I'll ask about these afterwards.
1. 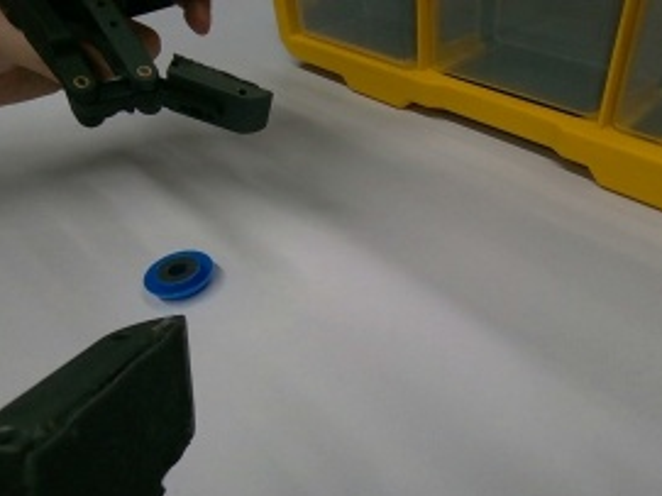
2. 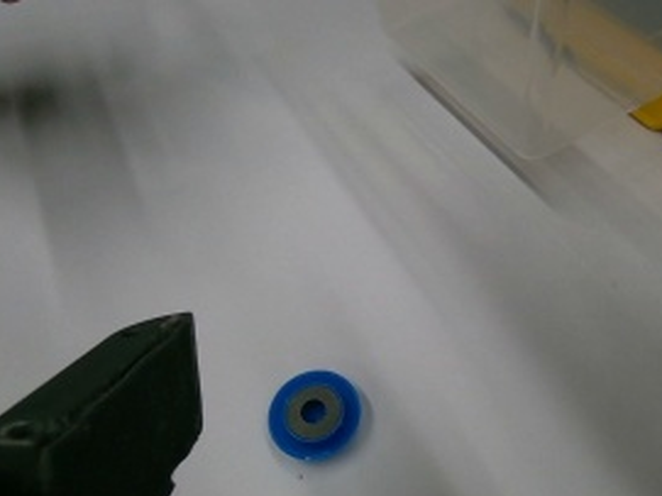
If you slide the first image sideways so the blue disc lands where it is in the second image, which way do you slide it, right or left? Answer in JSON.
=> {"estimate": "right"}
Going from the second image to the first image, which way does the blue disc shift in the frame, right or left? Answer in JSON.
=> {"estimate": "left"}
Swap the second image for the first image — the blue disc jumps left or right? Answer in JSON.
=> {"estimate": "left"}
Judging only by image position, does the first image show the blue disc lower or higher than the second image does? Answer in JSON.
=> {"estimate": "higher"}
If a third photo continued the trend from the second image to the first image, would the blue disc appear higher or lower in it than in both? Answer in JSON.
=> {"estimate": "higher"}
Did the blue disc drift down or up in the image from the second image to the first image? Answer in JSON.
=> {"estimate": "up"}
